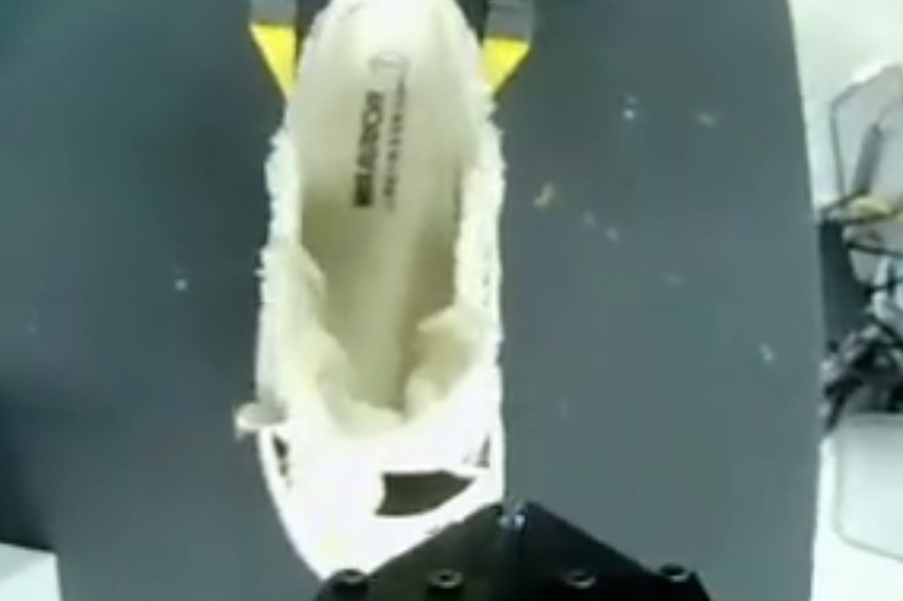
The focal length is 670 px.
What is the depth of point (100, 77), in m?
0.28
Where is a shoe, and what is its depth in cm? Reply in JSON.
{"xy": [373, 335], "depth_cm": 27.4}
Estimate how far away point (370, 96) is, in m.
0.29
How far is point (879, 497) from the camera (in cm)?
86.1
